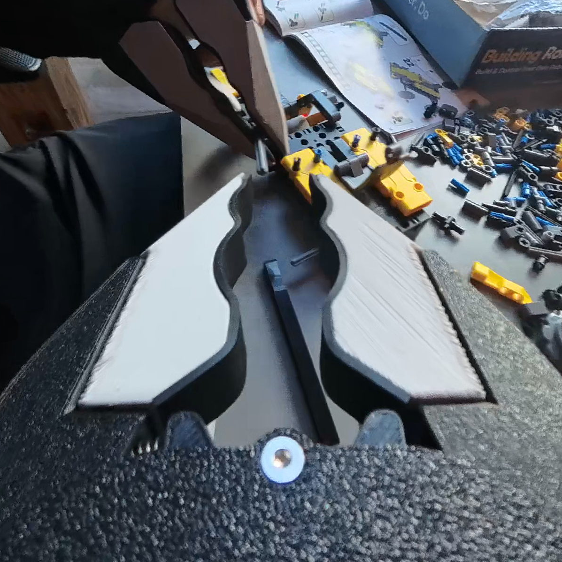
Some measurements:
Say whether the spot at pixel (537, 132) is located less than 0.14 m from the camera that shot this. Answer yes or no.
no
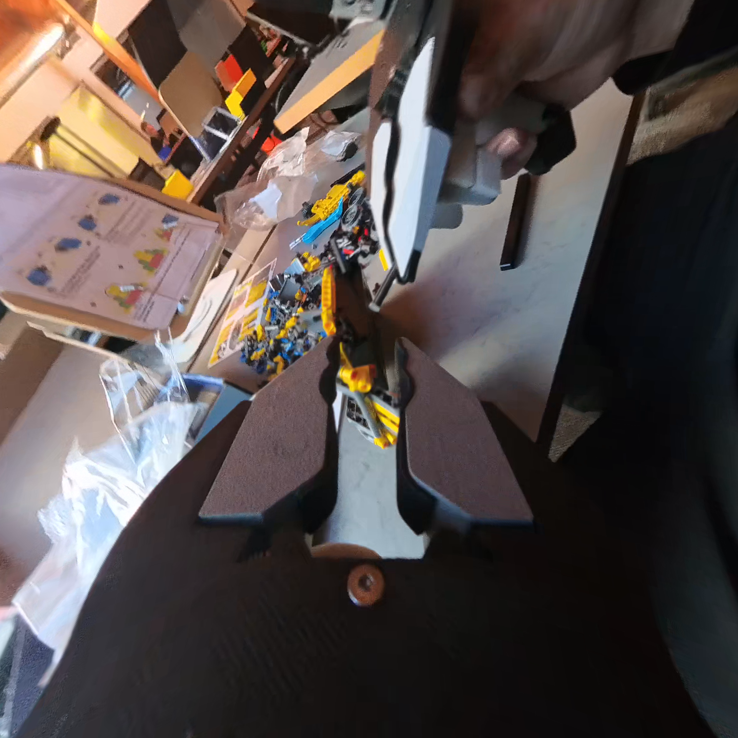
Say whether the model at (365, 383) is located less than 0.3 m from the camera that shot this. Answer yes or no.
yes
